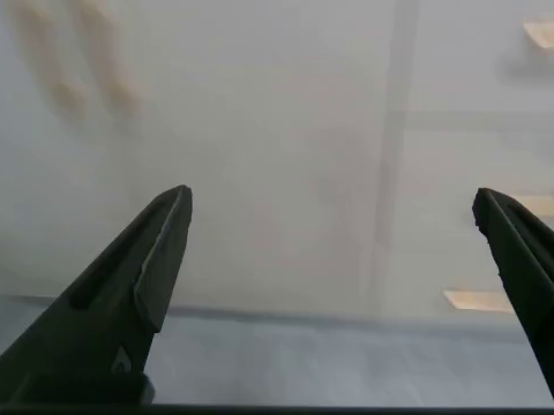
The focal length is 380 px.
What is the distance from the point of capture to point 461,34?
41.9 cm

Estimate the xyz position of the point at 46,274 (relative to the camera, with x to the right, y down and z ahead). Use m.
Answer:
(-0.490, 0.144, 0.849)

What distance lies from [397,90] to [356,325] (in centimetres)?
54.0

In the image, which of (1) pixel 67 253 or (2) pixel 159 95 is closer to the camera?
(2) pixel 159 95

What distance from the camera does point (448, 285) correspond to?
74.5 cm

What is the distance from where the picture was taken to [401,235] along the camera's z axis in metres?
0.662

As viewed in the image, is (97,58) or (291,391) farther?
(291,391)

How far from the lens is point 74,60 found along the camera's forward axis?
19.94 inches

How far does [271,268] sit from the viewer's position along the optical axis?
2.526ft

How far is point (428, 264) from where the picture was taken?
0.704 metres

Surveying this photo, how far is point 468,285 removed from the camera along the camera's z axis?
745mm

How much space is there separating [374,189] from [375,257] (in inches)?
6.79

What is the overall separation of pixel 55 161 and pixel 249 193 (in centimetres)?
31.2

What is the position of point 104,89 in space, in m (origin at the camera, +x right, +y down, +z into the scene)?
(-0.233, -0.161, 0.532)

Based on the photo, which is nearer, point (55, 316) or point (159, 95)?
point (55, 316)

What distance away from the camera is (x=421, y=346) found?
30.47 inches

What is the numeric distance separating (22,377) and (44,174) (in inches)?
26.76
